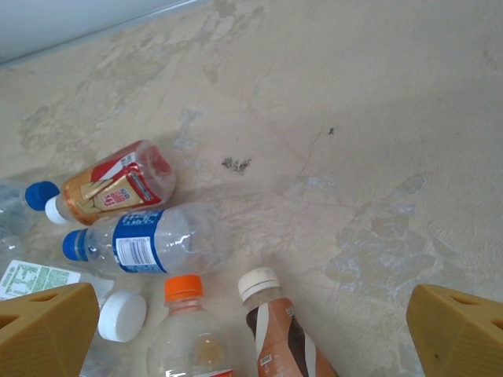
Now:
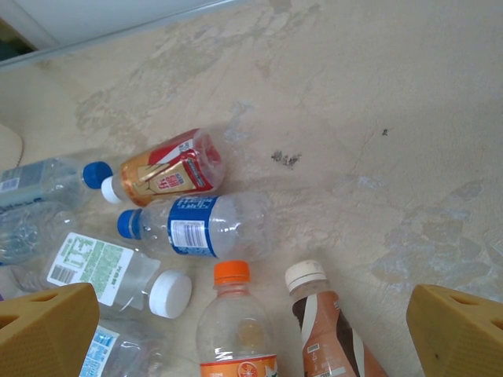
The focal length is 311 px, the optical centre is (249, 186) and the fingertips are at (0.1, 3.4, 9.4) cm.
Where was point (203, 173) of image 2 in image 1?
[150, 186]
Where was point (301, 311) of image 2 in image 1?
[254, 322]
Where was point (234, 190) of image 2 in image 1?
[185, 201]
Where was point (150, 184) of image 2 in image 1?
[95, 202]
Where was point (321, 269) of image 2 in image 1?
[274, 276]
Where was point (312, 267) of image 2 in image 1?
[263, 275]
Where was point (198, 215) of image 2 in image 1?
[144, 231]
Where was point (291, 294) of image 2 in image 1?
[244, 304]
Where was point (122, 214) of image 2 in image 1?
[68, 236]
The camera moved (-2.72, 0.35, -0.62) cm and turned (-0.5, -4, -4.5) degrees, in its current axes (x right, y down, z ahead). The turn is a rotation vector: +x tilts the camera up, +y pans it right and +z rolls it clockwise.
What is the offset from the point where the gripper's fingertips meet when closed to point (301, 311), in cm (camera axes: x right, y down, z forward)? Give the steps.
In image 1: (254, 322)
Lens distortion: small
Corrected for the turn = (254, 322) rotated by (0.5, 4, 4.5) degrees = (265, 320)
Disparity in x = 265 - 301 = -36 px
Pixels from centre = 265 - 249 = 16 px
Depth = (focal length × move right - pixels from centre × move ahead) / disparity = (311 × (-2.72) - 16 × (-0.62)) / (-36) = (-845.92 - (-9.92)) / (-36) = -836 / (-36) = 23.2 cm
Right of the camera = (x - centre x) × depth / focal length = (301 - 249) × 23.2 / 311 = 3.9 cm
Down from the camera = (y - centre y) × depth / focal length = (311 - 186) × 23.2 / 311 = 9.3 cm
From the fingertips = (right, down, depth) - fingertips = (3.9, 9.3, 23.2) - (0.1, 3.4, 9.4) = (3.8, 5.9, 13.8) cm
Between the fingers? no
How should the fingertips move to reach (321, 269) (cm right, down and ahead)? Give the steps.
In image 1: (274, 276)
Lens distortion: small
Corrected for the turn = (274, 276) rotated by (0.5, 4, 4.5) degrees = (289, 276)
Disparity in x = 289 - 321 = -32 px
Pixels from centre = 289 - 249 = 40 px
Depth = (focal length × move right - pixels from centre × move ahead) / disparity = (311 × (-2.72) - 40 × (-0.62)) / (-32) = (-845.92 - (-24.8)) / (-32) = -821.12 / (-32) = 25.7 cm
Right of the camera = (x - centre x) × depth / focal length = (321 - 249) × 25.7 / 311 = 5.9 cm
Down from the camera = (y - centre y) × depth / focal length = (269 - 186) × 25.7 / 311 = 6.9 cm
From the fingertips = (right, down, depth) - fingertips = (5.9, 6.9, 25.7) - (0.1, 3.4, 9.4) = (5.8, 3.5, 16.3) cm
Between the fingers? no
